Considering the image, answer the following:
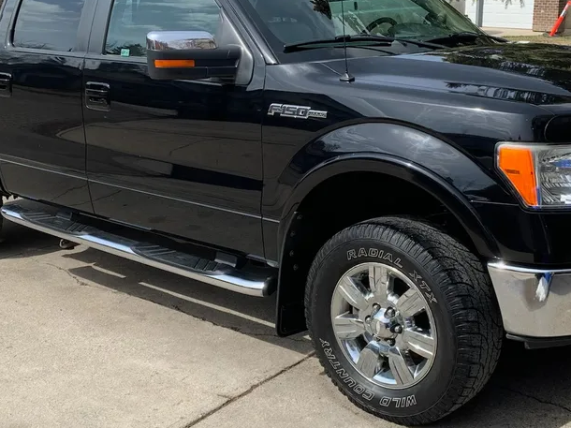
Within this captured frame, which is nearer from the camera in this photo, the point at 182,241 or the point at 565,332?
the point at 565,332

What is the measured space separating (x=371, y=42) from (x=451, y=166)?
1113 mm

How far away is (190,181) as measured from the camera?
13.8 ft

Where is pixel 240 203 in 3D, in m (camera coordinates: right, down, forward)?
(-0.21, -0.05, 4.01)

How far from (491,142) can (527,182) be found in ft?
0.62

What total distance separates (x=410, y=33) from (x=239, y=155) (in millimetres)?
1115

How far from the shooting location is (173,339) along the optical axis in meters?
4.53

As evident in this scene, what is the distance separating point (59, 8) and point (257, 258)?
2013 mm

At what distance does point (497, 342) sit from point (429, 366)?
28cm

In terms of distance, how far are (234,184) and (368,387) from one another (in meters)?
1.09

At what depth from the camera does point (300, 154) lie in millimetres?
3662

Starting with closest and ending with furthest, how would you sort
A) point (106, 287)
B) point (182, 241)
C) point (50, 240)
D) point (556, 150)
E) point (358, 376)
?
point (556, 150) → point (358, 376) → point (182, 241) → point (106, 287) → point (50, 240)

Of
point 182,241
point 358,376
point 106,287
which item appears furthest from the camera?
point 106,287

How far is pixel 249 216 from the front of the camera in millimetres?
3993

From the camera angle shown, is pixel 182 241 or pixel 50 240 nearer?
pixel 182 241

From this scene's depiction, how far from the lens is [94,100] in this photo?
15.0ft

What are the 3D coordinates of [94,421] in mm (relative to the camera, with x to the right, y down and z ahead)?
(-797, 866, 3699)

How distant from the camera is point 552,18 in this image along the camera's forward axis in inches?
948

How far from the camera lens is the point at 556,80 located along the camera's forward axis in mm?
3304

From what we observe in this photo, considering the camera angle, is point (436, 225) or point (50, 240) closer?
point (436, 225)

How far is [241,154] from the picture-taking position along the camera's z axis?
392 centimetres

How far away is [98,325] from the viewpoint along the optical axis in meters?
4.75

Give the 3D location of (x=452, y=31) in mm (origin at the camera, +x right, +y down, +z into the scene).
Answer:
(876, -958, 4535)
